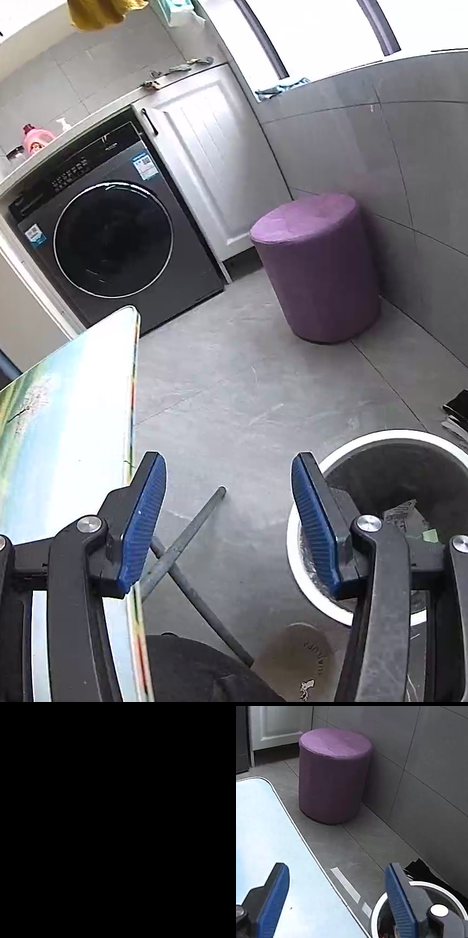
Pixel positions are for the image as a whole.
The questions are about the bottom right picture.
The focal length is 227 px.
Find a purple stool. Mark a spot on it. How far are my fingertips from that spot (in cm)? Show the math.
Where the fingertips would meet: at (337, 867), depth ≈ 13.1 cm
Purple stool: at (335, 774), depth ≈ 85.9 cm
Forward = object depth − fingertip depth = 85.9 − 13.1 = 72.8 cm
Right of the fingertips ≈ -0.7 cm
Down from the fingertips ≈ -16.5 cm
Distance = √(forward² + right² + down²) = √(72.8² + (-0.7)² + (-16.5)²) = 74.6 cm
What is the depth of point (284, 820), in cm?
34.9
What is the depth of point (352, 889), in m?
0.778
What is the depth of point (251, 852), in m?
0.293
